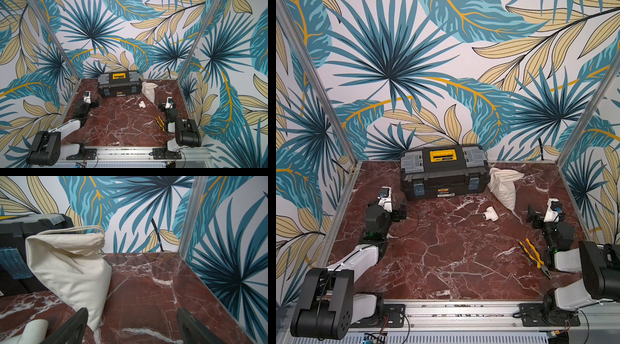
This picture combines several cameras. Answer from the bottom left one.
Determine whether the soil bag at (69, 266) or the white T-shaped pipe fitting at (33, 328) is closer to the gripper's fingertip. soil bag
